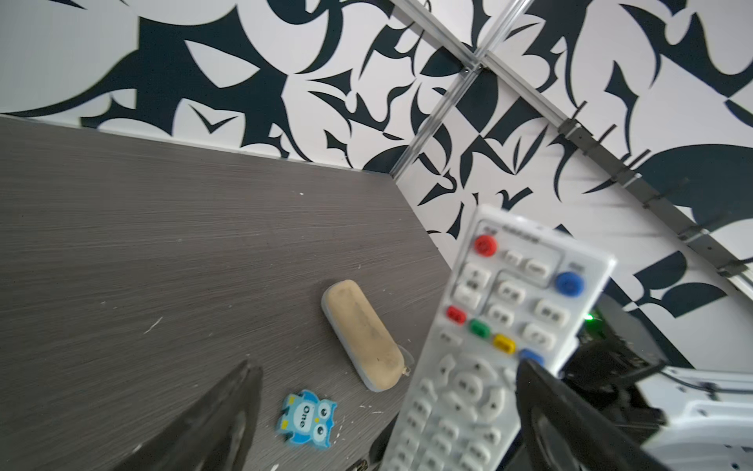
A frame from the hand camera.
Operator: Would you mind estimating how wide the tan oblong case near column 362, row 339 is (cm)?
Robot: ~7.5 centimetres
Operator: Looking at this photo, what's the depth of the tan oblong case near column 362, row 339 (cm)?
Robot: ~42.2 centimetres
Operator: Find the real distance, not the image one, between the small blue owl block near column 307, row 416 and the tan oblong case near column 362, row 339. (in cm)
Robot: ~12.2 centimetres
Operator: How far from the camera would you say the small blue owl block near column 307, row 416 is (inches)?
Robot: ~13.2 inches
